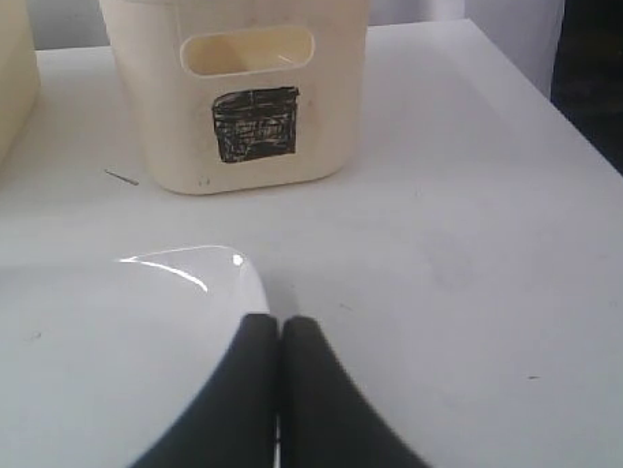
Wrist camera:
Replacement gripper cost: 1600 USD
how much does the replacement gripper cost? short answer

1600 USD

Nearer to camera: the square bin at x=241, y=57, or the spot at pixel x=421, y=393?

The spot at pixel x=421, y=393, by the look of it.

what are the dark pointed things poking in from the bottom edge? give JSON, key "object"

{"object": "gripper fingers"}

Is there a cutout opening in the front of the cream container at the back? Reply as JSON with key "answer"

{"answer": "yes"}

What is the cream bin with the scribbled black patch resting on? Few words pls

a white table surface

